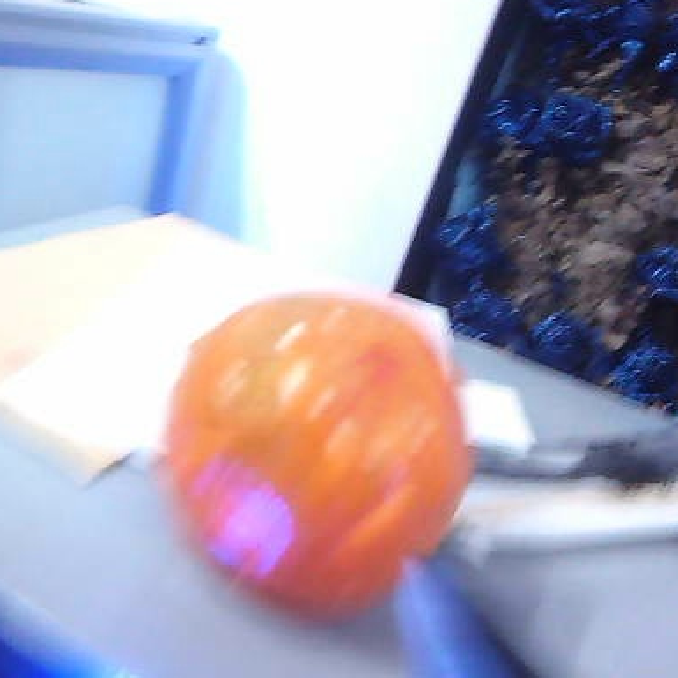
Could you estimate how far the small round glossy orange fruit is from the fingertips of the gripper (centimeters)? 9.2 cm.
